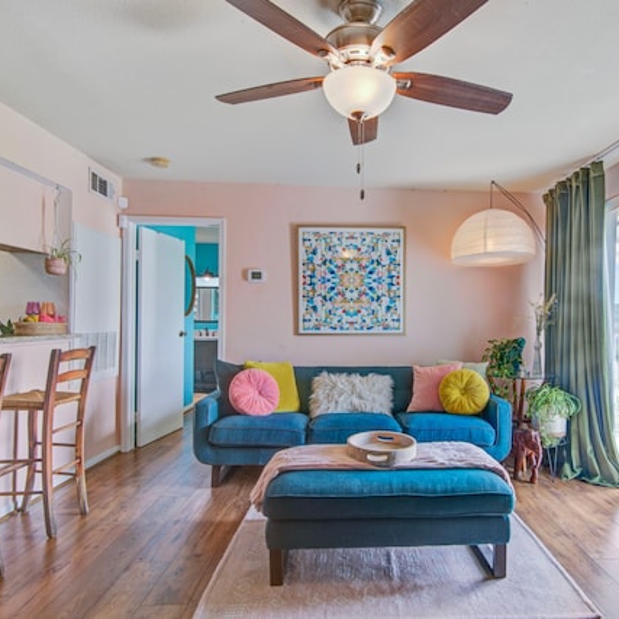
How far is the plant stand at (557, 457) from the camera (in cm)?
356.3
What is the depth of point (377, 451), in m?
2.213
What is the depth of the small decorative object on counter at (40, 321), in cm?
293.9
